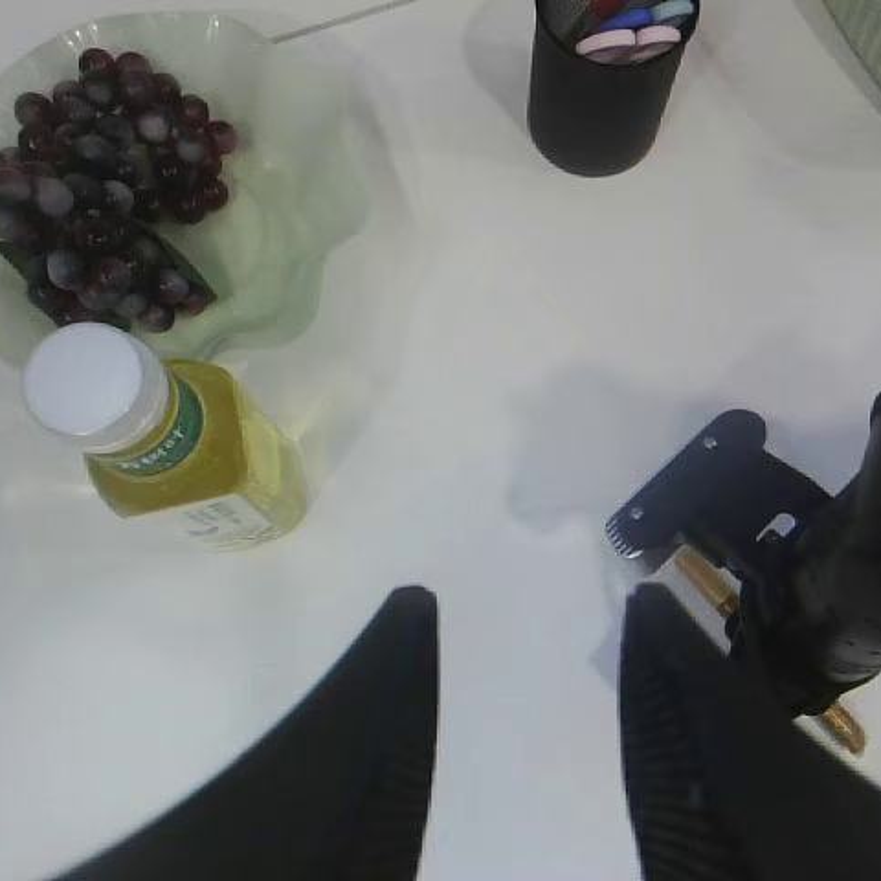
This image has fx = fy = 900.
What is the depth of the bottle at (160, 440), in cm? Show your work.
True size ≈ 6.8 cm
Endpoints: (99, 495), (232, 377)
Apparent size = √((232 − 99)² + (495 − 377)²) = 178 px
Depth = focal length × true size / apparent size = 900 × 6.8 / 178 = 34.4 cm
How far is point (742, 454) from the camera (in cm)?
42.4
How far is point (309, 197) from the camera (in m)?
0.514
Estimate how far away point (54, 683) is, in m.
0.457
